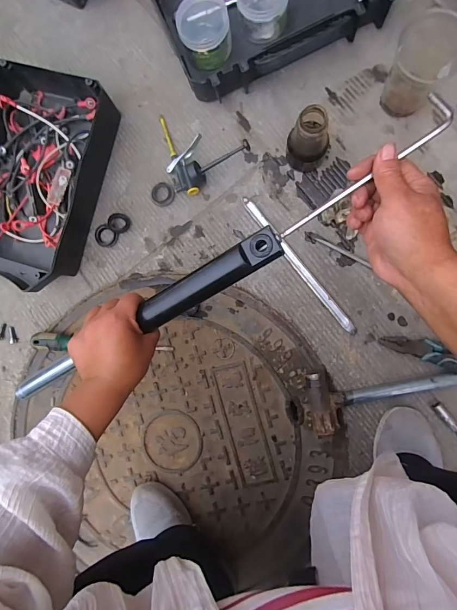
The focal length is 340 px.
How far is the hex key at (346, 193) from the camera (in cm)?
33.1
